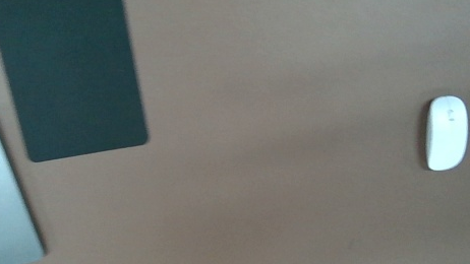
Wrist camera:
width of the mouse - 6 centimetres
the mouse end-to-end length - 11 centimetres
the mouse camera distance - 58 centimetres
